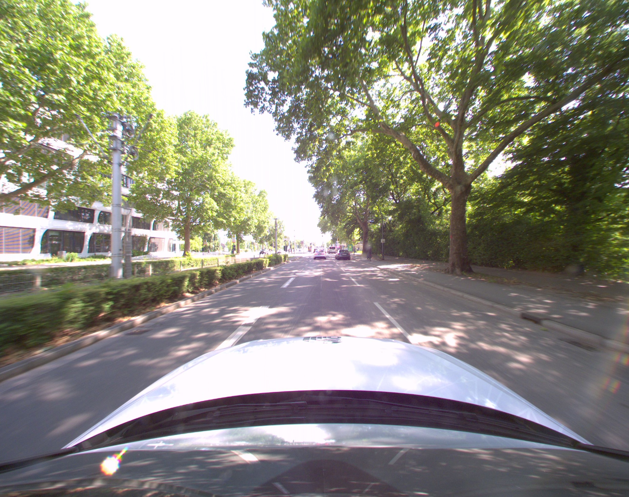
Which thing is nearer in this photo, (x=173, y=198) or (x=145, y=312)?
(x=145, y=312)

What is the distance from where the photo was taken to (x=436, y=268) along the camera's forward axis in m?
15.8

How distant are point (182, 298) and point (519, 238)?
15.7 m

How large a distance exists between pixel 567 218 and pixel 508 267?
5532 millimetres

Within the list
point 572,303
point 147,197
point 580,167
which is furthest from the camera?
point 147,197

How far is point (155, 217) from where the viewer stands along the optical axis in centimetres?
3630

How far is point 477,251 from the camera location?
611 inches

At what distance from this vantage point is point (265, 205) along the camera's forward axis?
6676 centimetres

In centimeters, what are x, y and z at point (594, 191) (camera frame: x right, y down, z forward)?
(1015, -203, 865)

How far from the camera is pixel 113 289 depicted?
512 centimetres

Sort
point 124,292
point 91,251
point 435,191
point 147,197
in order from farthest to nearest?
point 91,251
point 147,197
point 435,191
point 124,292

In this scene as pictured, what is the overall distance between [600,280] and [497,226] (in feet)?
17.9

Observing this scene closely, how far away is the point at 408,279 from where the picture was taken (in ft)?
39.4

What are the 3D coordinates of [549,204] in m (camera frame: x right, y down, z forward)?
(11.00, -1.99, 11.23)

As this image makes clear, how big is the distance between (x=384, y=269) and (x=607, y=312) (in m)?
12.0

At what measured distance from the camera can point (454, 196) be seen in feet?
39.8

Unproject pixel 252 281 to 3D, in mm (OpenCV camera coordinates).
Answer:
(-3422, 1721, 12062)

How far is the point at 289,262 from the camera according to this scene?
29.1m

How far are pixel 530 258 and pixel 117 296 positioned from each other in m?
16.6

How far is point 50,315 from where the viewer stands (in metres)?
3.91

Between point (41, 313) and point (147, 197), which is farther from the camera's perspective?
point (147, 197)

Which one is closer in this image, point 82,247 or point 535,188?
point 535,188

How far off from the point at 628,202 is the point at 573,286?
3642 millimetres
